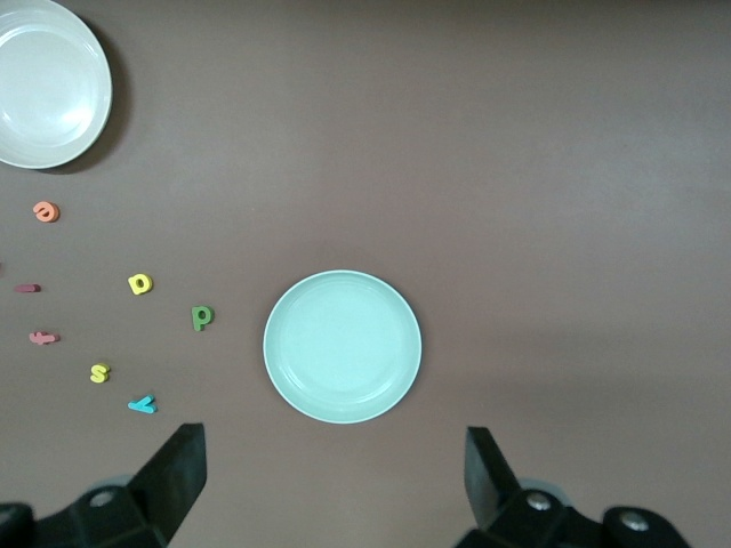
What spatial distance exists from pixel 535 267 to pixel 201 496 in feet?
1.798

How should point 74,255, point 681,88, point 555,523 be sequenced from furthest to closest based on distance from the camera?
1. point 74,255
2. point 681,88
3. point 555,523

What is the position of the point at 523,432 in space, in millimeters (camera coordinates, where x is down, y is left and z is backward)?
(208, -207, -586)

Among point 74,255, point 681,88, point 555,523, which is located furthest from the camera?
point 74,255

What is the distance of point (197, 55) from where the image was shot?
1.784ft

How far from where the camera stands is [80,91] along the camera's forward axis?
0.550 metres

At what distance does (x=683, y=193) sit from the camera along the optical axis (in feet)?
1.792

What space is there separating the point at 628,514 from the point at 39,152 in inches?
27.33

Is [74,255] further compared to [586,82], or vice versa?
[74,255]

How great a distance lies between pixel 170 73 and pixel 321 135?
0.667 ft

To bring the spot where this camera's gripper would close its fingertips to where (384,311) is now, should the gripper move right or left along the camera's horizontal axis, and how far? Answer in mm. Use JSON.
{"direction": "right", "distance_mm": 31}

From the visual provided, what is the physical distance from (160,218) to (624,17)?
0.623 m

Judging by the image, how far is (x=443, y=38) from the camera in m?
0.534

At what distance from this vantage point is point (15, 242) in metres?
0.576

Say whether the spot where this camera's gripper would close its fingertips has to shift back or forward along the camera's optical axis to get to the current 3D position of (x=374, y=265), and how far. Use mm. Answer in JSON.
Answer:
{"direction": "forward", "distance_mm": 403}

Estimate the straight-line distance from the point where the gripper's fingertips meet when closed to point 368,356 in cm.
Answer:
41.3

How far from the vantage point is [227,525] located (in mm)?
614

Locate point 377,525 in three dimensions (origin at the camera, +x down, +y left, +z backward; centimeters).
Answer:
(34.6, -1.3, -60.6)

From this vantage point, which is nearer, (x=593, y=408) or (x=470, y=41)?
(x=470, y=41)

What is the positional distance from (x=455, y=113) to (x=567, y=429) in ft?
1.432

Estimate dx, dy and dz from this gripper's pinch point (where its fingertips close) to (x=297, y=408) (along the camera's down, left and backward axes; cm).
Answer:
(11.1, 8.0, -40.5)

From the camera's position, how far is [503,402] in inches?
22.91

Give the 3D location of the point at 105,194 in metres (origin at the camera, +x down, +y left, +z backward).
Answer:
(-0.105, 0.339, -0.566)

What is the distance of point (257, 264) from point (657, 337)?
52.5 centimetres

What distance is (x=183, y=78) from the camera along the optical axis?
54.7 centimetres

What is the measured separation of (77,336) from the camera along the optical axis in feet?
1.932

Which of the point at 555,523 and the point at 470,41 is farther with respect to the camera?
the point at 470,41
